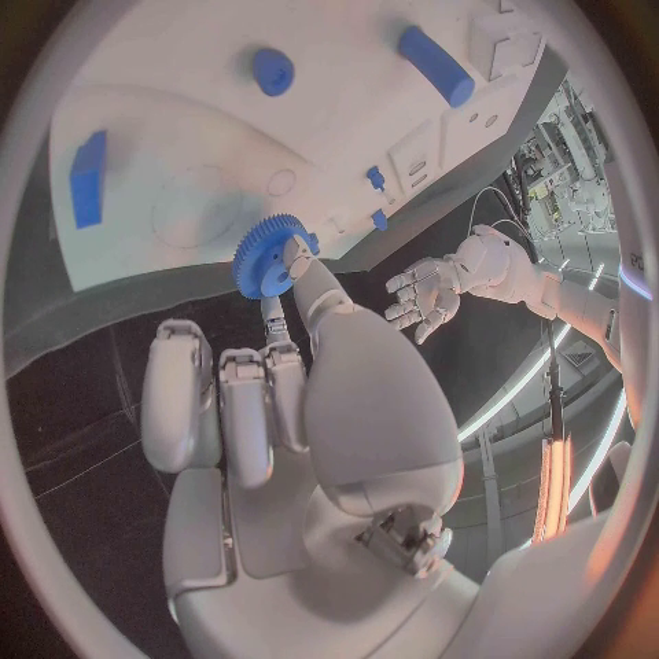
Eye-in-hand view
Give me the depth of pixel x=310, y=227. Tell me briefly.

Roughly 213 mm.

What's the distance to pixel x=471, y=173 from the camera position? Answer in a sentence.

Its depth is about 279 mm.

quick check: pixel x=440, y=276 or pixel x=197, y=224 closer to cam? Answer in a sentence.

Pixel x=197, y=224 is closer.

